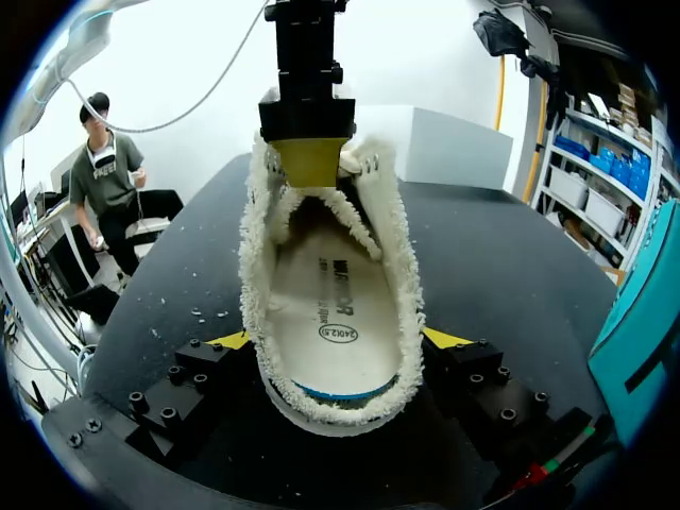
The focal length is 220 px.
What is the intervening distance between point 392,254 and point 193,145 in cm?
176.5

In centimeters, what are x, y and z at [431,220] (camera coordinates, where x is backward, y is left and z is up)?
(-26.0, -11.1, 4.0)

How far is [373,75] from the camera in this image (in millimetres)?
1228

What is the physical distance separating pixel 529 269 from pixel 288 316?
0.250 m

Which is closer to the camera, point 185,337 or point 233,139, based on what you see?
point 185,337

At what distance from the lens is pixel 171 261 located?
17.1cm

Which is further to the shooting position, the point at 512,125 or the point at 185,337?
the point at 512,125

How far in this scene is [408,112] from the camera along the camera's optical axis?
32.6 centimetres

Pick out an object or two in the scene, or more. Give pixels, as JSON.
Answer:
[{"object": "tongue", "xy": [354, 224]}]

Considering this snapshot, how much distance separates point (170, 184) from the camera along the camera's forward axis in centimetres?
134.0

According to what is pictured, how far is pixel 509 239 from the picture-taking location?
0.780 feet

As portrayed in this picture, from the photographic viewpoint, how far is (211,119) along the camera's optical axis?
1169 mm

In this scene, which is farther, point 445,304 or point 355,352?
point 445,304

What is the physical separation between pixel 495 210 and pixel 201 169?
69.26 inches

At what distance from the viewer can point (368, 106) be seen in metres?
0.502

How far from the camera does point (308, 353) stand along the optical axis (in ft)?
0.285

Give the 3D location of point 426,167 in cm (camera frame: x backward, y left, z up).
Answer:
(-37.8, -15.8, 15.9)

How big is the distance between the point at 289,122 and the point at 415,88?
180.9cm
